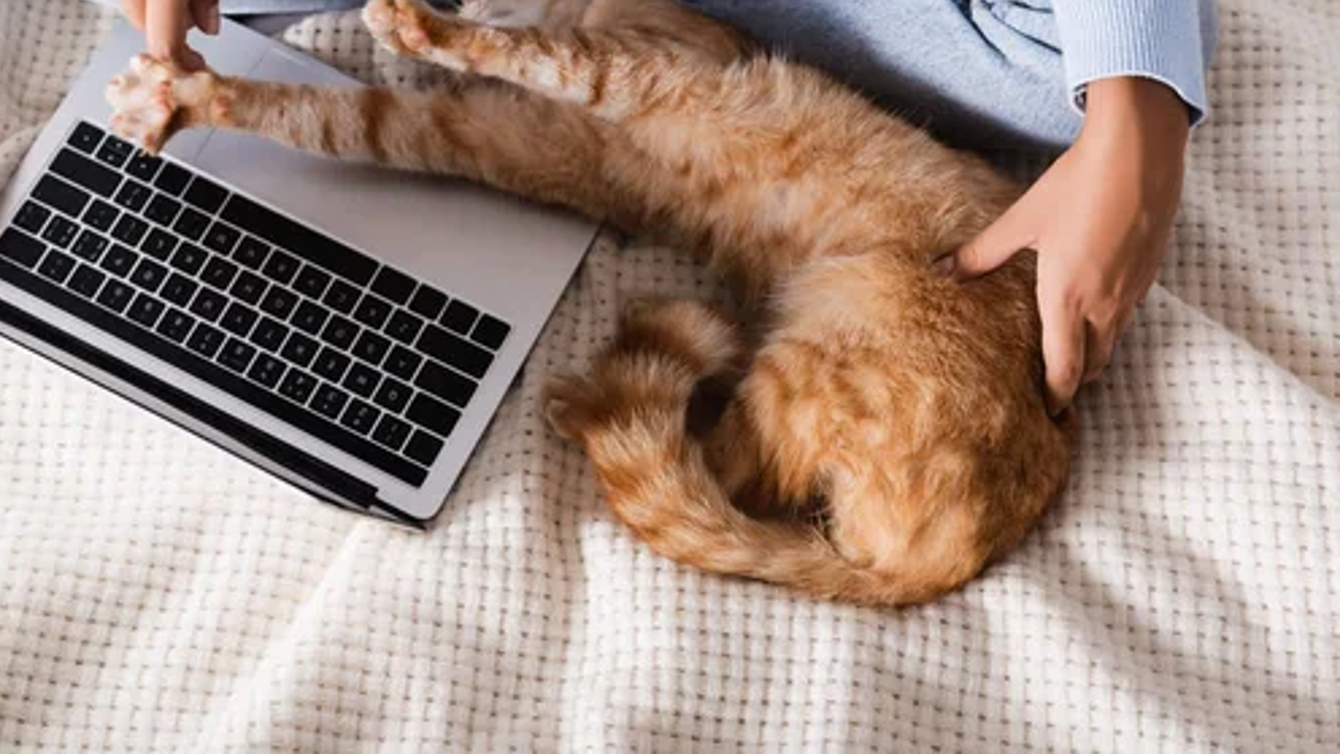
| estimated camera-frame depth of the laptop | 103.5 centimetres. |
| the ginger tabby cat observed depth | 107.9 centimetres. |
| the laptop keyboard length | 25.2 centimetres. |
